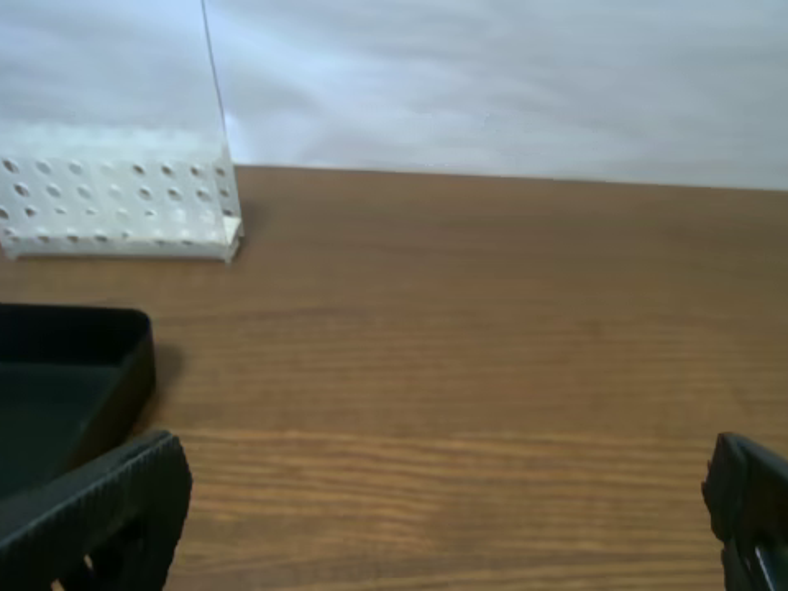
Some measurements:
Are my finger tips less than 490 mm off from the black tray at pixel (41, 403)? Yes
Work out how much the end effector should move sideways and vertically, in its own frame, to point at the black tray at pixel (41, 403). 243 mm to the left, 130 mm down
